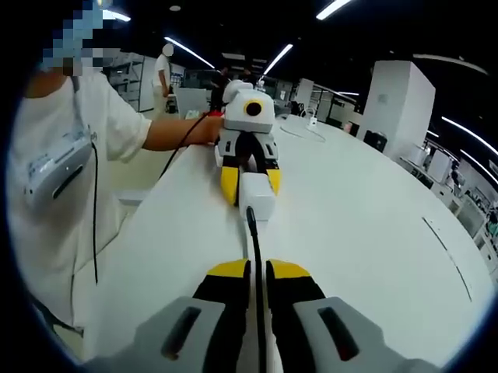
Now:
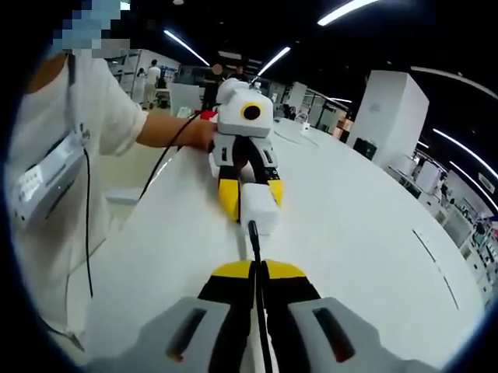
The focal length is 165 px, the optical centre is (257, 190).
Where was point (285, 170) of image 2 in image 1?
[288, 163]
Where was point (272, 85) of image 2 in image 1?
[279, 83]
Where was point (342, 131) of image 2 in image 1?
[352, 125]
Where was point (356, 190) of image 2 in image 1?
[362, 180]
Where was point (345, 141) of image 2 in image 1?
[355, 134]
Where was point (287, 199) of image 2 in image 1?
[289, 188]
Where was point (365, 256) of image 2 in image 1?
[368, 242]
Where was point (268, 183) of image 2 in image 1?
[266, 172]
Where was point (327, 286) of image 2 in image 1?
[325, 269]
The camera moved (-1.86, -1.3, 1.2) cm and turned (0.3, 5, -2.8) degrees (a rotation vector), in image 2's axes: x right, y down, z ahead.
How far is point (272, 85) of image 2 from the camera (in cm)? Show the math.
Match in image 1: (279, 83)
Lens distortion: too large to triangulate
Estimated depth ≈ 525.5 cm
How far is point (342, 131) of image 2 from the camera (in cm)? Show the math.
Match in image 1: (352, 125)
Lens distortion: too large to triangulate
Estimated depth ≈ 331.2 cm
